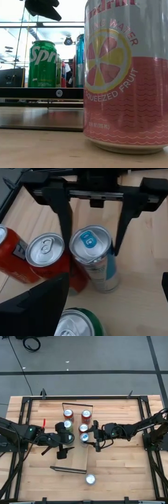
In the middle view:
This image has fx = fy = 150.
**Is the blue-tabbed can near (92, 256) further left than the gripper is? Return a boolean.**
True

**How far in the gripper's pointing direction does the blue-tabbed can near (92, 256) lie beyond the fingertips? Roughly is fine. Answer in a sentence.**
Depth-wise, along the approach, the blue-tabbed can near (92, 256) lies in front of the fingers by 7 cm.

